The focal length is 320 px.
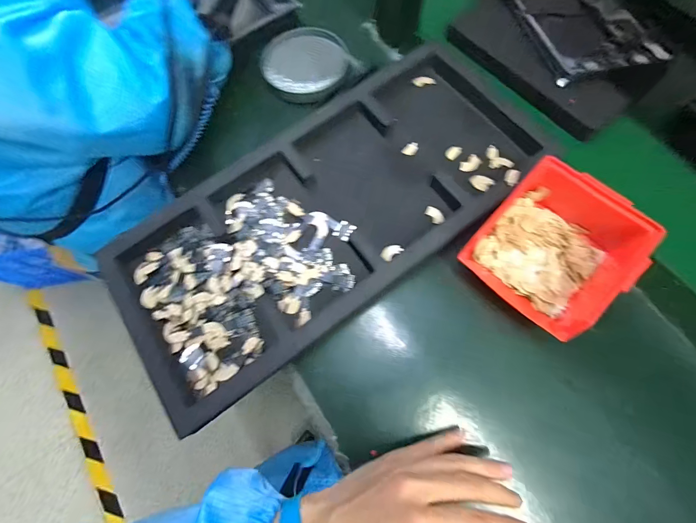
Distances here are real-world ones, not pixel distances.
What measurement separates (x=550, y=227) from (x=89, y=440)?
129.8cm

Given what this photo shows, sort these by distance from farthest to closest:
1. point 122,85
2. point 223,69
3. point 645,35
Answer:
1. point 645,35
2. point 223,69
3. point 122,85

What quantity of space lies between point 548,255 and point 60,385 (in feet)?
4.472

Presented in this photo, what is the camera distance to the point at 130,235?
13.85 inches

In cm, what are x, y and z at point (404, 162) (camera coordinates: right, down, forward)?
(6.8, -11.8, 38.3)

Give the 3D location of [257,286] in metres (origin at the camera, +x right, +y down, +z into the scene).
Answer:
(-0.095, 0.027, 0.336)

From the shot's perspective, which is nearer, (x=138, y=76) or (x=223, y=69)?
(x=138, y=76)

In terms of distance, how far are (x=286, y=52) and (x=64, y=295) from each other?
115.4cm

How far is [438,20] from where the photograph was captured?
44.2cm

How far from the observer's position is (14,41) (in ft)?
0.812

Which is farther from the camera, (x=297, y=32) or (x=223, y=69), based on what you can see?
(x=297, y=32)

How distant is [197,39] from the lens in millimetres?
353

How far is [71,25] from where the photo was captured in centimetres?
27.7

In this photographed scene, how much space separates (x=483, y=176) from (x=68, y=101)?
1.359 ft

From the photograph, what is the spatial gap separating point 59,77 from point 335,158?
260mm

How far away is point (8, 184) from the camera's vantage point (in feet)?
1.294

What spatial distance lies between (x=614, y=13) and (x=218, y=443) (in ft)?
4.047

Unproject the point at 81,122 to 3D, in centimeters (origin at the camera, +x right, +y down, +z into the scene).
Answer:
(-25.3, -13.2, 30.5)

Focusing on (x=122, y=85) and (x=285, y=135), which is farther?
(x=285, y=135)

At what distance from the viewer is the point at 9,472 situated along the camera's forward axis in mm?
935

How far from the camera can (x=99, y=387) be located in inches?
39.44

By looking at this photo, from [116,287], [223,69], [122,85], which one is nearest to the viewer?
[122,85]

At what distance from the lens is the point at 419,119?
399 millimetres
